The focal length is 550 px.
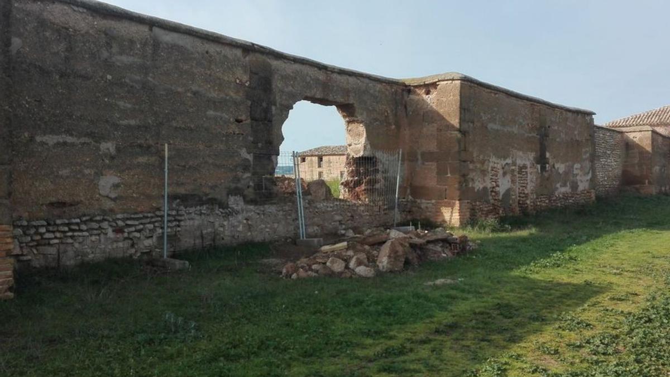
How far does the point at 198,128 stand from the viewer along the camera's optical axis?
336 inches

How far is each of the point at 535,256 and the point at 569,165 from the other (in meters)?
9.79

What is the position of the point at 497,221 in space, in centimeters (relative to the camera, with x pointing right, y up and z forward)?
(378, -77, 1287)

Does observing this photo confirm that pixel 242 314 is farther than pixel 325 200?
No

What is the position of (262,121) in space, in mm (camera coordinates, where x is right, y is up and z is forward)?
(-1254, 1153, 9516)

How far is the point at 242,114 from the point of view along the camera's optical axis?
9188 millimetres

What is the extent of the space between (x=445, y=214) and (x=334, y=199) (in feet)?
9.57

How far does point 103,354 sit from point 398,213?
30.3ft

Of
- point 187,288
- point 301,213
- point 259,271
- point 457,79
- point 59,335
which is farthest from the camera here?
point 457,79

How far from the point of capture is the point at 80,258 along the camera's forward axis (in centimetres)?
696

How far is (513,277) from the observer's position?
7.46 meters

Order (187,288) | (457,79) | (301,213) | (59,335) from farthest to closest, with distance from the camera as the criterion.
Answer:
(457,79), (301,213), (187,288), (59,335)

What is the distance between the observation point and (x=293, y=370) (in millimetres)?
3971

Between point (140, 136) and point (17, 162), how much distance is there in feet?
5.57

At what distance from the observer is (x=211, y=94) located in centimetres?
873

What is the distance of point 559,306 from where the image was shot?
6.02 meters

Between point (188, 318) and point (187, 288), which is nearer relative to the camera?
point (188, 318)

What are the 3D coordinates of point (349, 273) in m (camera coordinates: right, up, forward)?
(0.19, -1.13, 7.33)

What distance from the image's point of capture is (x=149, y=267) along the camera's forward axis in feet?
24.5

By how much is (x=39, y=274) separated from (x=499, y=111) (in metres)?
11.2

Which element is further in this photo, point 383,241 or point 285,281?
point 383,241

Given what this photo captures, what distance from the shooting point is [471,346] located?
182 inches

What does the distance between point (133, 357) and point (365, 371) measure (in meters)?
1.75
